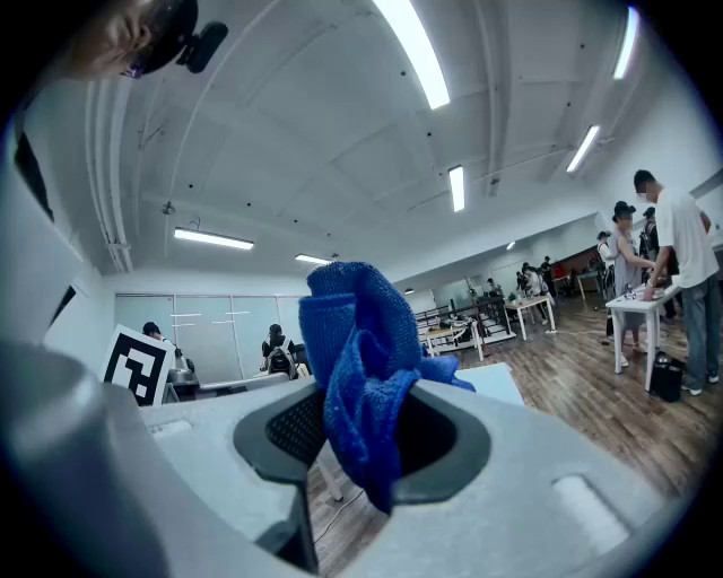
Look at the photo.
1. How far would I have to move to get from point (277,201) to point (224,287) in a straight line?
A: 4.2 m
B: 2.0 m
B
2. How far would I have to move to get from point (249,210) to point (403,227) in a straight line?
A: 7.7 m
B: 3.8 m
B
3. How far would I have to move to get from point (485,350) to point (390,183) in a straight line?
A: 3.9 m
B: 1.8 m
A
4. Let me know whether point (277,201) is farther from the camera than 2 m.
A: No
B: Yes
B
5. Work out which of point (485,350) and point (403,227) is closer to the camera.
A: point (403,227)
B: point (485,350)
B
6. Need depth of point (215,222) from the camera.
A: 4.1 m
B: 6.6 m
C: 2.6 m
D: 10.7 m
C
